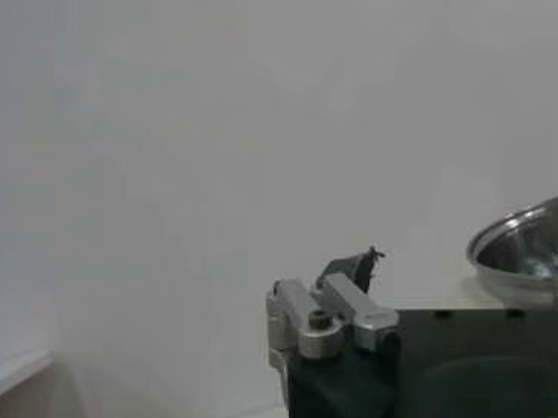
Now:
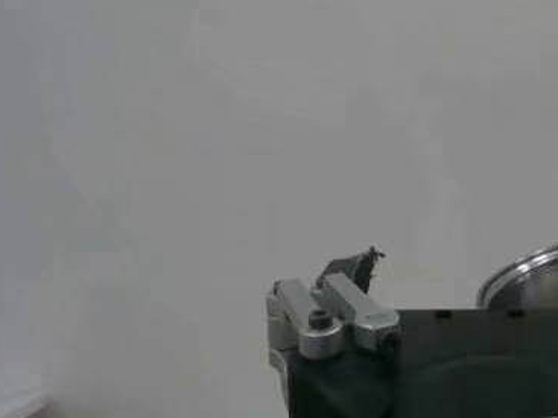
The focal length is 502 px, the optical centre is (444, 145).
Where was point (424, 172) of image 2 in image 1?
[416, 135]
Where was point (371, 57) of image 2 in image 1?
[362, 21]
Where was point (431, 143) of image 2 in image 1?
[421, 107]
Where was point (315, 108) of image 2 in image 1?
[306, 73]
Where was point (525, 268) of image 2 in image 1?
[514, 223]
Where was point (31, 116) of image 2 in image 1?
[20, 82]
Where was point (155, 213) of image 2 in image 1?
[151, 178]
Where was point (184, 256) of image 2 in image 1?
[181, 219]
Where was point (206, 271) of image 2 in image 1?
[202, 233]
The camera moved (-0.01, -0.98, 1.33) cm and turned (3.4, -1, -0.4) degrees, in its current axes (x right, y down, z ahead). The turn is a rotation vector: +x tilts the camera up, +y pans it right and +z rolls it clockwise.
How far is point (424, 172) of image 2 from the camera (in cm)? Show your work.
In image 1: (416, 135)
Lens distortion: small
Corrected for the turn = (416, 135) rotated by (-3.4, 1, 0.4) degrees = (425, 165)
Shift in y = 165 - 172 = -7 px, too small to triangulate
Estimated depth ≈ 70.0 cm
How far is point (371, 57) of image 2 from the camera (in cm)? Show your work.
In image 1: (362, 21)
Lens distortion: small
Corrected for the turn = (362, 21) rotated by (-3.4, 1, 0.4) degrees = (373, 52)
Shift in y = 52 - 57 = -5 px, too small to triangulate
Estimated depth ≈ 69.7 cm
